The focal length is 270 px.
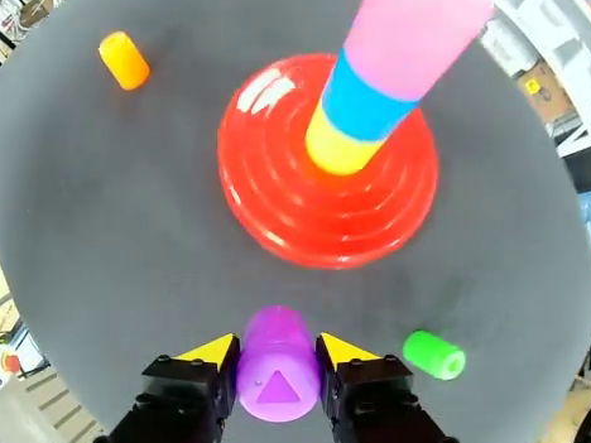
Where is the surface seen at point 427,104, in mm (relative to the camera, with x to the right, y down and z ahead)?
(131, -119, 224)

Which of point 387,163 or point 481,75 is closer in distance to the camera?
point 387,163

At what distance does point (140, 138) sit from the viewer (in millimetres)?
192

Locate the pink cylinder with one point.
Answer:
(416, 11)

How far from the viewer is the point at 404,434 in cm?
4.7

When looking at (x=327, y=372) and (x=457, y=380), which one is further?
(x=457, y=380)

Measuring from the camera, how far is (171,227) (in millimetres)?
187

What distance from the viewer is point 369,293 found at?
0.196 meters

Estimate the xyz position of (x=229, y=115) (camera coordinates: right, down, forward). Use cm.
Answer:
(-4.7, -7.8, 18.0)

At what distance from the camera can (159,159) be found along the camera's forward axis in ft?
0.628

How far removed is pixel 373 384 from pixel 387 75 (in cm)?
10.1

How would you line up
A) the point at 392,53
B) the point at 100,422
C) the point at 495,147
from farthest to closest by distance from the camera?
the point at 495,147 > the point at 100,422 > the point at 392,53

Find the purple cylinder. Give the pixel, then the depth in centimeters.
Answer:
[278, 378], 7.5 centimeters

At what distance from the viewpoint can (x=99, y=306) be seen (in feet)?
0.562

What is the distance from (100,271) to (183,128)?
0.455ft

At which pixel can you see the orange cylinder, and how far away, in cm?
[126,61], 16.3 cm

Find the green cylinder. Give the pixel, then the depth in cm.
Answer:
[435, 354], 15.5 cm

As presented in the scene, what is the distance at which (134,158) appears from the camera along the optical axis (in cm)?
18.9

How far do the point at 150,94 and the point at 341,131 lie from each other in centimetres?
18.2

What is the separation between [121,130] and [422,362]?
0.313m

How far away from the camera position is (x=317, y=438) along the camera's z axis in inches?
6.91
